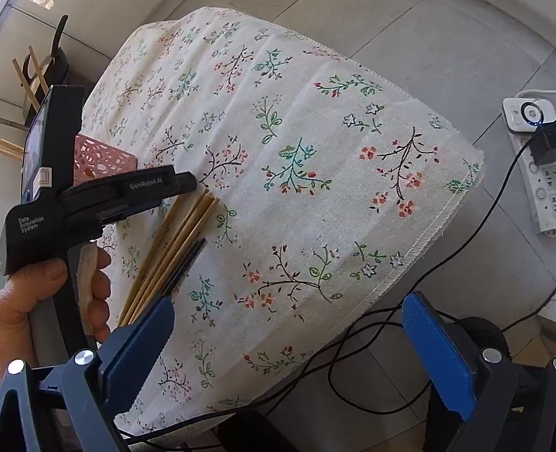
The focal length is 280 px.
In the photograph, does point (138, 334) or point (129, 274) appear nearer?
point (138, 334)

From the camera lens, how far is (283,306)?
0.629 ft

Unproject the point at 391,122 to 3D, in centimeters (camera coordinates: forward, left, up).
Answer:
(17.2, -7.7, 7.0)

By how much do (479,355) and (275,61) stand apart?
0.264 meters

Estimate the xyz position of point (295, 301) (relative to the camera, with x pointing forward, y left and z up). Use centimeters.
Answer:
(18.8, -1.2, -5.1)

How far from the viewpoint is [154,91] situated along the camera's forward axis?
0.340 meters

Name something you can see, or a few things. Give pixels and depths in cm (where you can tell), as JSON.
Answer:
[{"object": "pink holder", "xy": [104, 162], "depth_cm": 27.9}, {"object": "tiled floor", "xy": [385, 28], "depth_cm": 46.1}, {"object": "tablecloth", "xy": [317, 189], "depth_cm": 19.4}, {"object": "loose bamboo sticks", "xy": [173, 249], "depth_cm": 25.4}, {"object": "black adapter", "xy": [547, 143]}, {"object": "white power strip", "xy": [543, 171]}]

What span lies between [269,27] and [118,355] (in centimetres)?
32.1

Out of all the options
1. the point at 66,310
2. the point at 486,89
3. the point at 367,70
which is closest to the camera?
the point at 66,310

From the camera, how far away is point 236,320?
0.210 metres

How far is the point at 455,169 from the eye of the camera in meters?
0.148

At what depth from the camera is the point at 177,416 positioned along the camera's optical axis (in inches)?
9.12

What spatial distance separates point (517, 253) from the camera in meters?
0.306

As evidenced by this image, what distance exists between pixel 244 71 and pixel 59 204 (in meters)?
0.211

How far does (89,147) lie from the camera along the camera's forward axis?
0.871 feet

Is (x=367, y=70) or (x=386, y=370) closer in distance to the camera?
(x=367, y=70)

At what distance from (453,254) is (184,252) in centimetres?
36.1

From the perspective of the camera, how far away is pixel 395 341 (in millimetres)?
383
